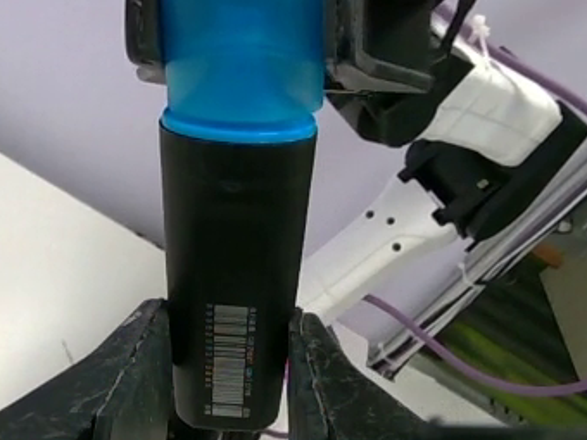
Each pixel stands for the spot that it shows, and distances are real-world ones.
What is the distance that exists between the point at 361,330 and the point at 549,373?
2.652 m

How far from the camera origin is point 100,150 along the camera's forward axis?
32.89 inches

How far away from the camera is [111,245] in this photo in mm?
795

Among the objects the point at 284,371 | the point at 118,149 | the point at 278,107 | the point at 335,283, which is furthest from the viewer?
the point at 118,149

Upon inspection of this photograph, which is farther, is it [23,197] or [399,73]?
[23,197]

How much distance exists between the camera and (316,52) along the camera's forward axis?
11.2cm

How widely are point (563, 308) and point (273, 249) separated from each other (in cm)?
399.5

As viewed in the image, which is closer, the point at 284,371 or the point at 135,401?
the point at 135,401

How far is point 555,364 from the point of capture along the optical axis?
3.379 metres

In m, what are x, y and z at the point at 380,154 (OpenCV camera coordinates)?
(0.102, -0.077, 0.812)

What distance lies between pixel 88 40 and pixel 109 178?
0.578ft

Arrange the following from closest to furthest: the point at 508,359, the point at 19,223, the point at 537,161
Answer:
the point at 537,161
the point at 19,223
the point at 508,359

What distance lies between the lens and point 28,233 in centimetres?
73.0

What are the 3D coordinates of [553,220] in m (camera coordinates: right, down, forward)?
(0.297, 0.001, 0.792)

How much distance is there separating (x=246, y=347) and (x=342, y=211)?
747 millimetres

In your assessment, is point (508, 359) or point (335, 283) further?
point (508, 359)

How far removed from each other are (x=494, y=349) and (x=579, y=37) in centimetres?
260.8

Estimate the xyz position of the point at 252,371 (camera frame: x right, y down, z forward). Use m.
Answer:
(-0.006, 0.023, 0.102)

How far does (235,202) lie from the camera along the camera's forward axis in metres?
0.120

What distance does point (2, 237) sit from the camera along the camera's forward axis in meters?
0.703

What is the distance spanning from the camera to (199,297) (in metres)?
0.130

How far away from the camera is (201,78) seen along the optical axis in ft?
0.358

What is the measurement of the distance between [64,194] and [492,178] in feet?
1.708
